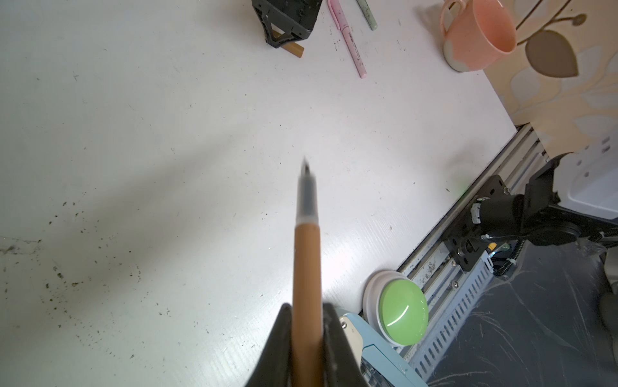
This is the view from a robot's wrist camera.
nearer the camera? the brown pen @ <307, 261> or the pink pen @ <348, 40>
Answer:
The brown pen.
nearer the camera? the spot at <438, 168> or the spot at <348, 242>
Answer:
The spot at <348, 242>.
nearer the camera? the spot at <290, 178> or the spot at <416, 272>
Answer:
The spot at <290, 178>.
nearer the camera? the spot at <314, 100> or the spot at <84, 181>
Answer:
The spot at <84, 181>.
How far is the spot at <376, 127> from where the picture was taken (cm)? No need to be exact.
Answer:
About 35 centimeters.
